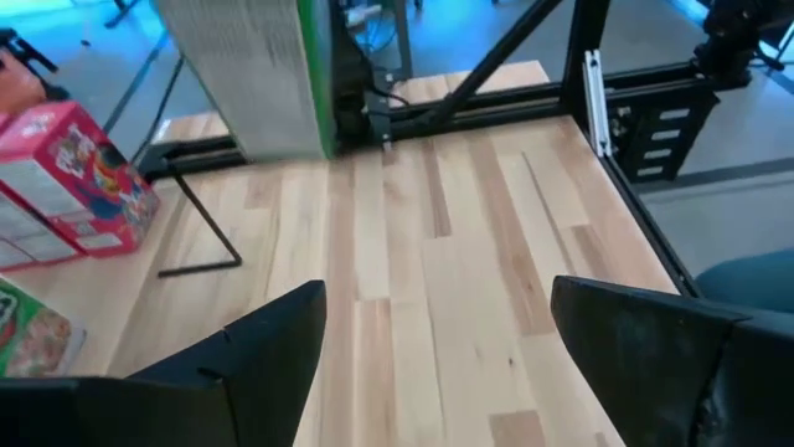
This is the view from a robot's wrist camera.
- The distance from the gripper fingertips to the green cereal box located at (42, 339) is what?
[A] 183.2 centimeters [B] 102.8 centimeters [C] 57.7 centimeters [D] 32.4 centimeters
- [D]
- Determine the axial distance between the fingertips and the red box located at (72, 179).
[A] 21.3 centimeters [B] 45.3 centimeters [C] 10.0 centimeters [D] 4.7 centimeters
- [A]
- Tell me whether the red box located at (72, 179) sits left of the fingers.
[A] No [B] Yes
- [B]
